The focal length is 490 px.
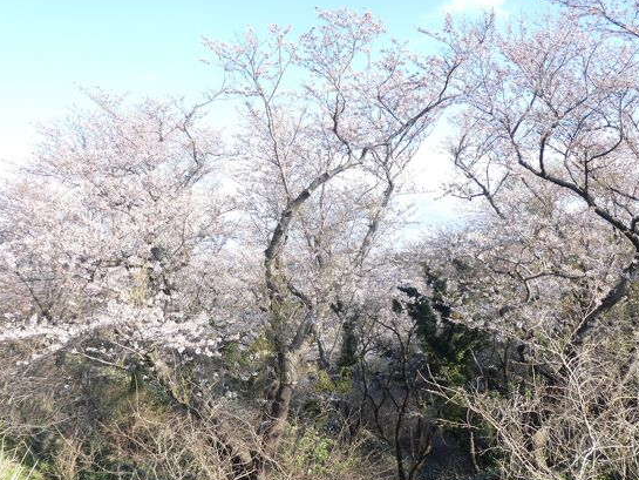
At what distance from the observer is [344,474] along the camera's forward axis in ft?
28.3

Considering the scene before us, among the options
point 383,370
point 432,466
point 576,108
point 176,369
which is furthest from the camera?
point 383,370

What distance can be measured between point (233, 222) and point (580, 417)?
38.5ft

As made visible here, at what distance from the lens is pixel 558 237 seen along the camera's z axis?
32.8 feet

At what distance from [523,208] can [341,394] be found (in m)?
6.77

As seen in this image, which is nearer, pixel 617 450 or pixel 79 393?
pixel 617 450

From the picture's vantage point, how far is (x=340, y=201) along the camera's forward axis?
15012mm

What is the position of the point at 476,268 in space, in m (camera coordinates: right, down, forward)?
(3.90, 0.70, 12.13)

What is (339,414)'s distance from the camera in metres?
11.9

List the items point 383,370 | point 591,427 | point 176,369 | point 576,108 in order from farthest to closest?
point 383,370 → point 176,369 → point 576,108 → point 591,427

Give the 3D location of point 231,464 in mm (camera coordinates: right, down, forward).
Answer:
(-1285, 3286, 7366)

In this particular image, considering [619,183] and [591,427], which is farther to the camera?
[619,183]

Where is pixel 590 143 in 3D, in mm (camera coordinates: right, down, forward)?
(5037, -1787, 8979)

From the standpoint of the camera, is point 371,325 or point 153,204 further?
point 371,325

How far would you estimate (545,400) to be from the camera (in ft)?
25.0

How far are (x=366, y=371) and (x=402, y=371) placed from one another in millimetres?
2730

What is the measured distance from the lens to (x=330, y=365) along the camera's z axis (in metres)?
13.3

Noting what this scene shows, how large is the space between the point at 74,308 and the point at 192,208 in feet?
11.6

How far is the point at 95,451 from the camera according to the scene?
9.99 meters

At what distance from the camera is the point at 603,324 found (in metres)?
8.18

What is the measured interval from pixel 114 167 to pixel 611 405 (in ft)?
41.5

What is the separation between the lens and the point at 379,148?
11.1m

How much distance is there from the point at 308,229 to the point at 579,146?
700cm
